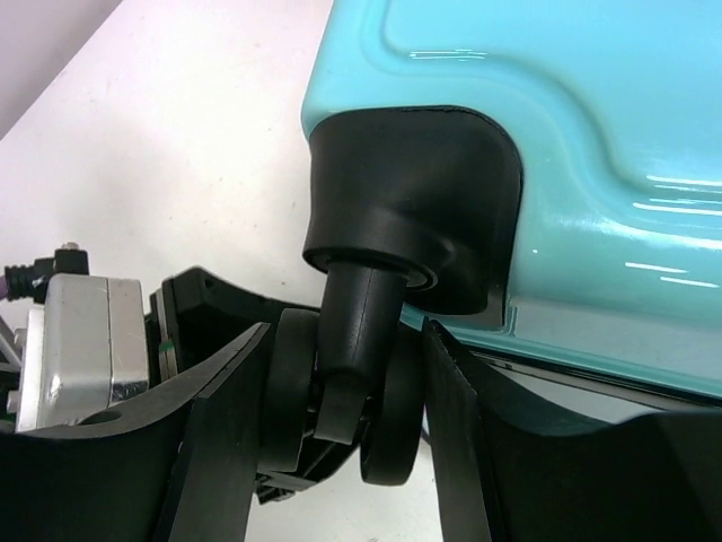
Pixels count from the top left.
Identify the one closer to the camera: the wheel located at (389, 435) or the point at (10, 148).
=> wheel located at (389, 435)
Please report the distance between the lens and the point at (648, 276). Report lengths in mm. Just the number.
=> 113
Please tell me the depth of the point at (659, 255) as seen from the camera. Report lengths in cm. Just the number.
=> 11.1
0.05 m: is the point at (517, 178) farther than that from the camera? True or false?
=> True
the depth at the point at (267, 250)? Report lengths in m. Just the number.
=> 0.393
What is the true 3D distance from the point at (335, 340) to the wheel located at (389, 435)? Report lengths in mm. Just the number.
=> 33
